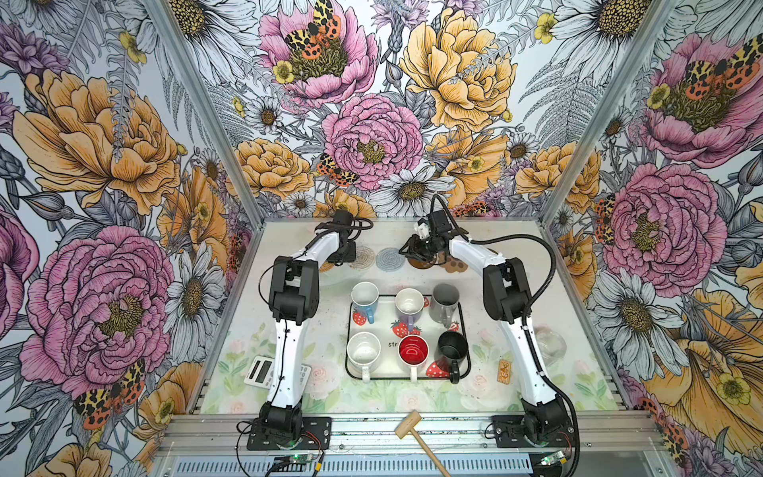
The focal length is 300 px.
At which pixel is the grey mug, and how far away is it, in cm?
(445, 295), 90.8 cm
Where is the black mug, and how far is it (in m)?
(453, 346), 0.880 m
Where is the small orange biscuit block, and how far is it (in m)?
(504, 376), 0.831 m
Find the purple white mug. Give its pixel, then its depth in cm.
(410, 301), 93.1 cm
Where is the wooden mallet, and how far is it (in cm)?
(414, 418), 75.9 cm
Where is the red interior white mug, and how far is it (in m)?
(413, 350), 0.871 m
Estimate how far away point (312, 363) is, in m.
0.869
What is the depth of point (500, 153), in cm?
106.6
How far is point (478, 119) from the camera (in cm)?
96.8
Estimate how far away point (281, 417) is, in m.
0.650
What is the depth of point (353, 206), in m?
1.243
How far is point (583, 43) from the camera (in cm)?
81.5
